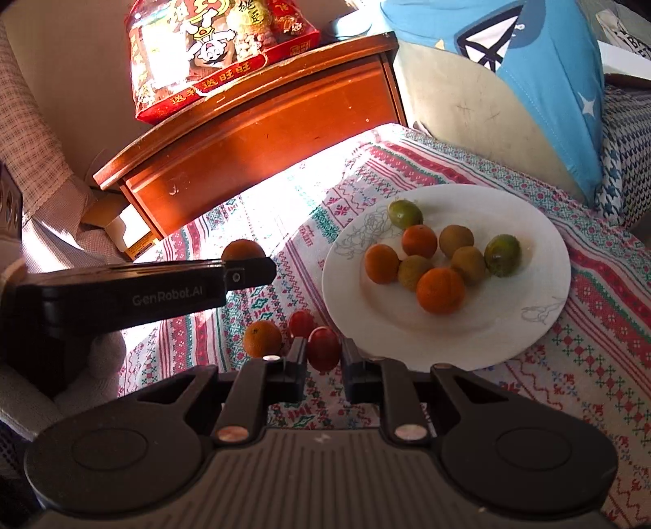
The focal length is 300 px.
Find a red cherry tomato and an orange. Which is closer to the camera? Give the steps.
Red cherry tomato: at (301, 324), depth ≈ 22.4 cm
Orange: at (439, 289), depth ≈ 18.1 cm
Depths: 18.1 < 22.4
Closer to the camera: orange
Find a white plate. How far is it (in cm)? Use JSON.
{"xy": [503, 316], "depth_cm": 17.2}
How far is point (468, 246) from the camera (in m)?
0.200
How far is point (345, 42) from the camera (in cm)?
33.0
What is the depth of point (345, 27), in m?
0.436
